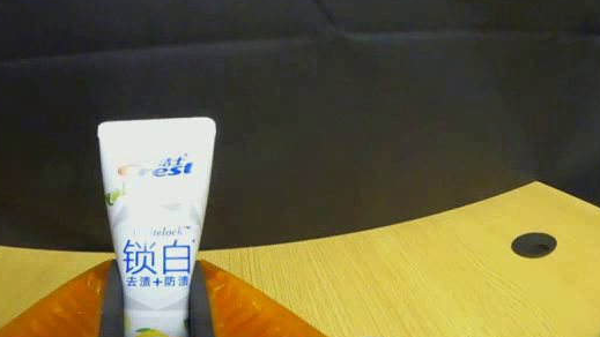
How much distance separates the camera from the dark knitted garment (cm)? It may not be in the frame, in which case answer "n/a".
n/a
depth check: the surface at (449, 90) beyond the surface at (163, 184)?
Yes
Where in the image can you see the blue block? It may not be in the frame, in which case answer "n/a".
n/a
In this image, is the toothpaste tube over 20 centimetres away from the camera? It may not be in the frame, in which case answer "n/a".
No
